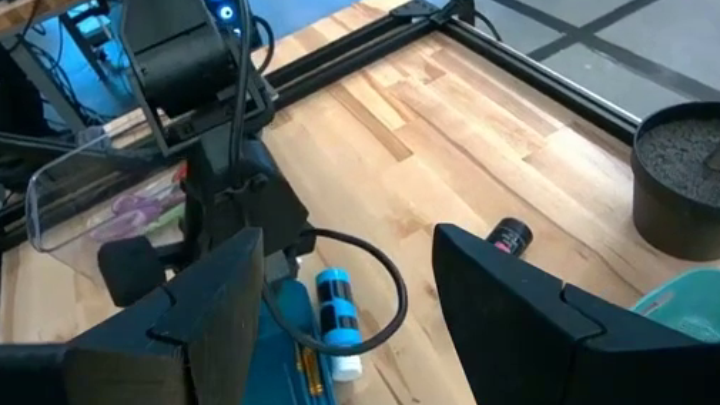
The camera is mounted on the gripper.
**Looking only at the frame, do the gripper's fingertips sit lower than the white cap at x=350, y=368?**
no

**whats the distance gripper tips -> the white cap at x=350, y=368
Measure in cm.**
32.2 cm

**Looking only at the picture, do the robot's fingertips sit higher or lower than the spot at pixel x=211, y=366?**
higher

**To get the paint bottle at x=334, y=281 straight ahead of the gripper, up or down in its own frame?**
down

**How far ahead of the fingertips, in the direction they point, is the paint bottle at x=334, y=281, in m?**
0.260 m

